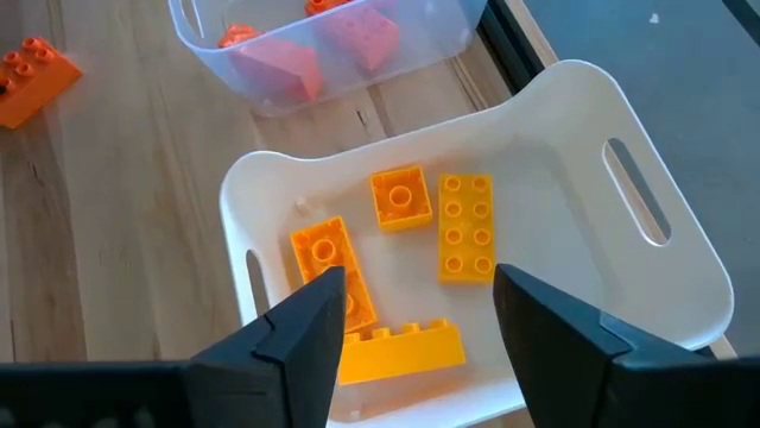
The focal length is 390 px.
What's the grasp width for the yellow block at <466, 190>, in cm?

3.2 cm

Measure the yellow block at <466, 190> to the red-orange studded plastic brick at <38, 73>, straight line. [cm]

31.9 cm

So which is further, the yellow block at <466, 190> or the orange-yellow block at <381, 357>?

The yellow block

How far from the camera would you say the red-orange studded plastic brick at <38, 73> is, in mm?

279 mm

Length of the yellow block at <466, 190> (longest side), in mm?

63 mm

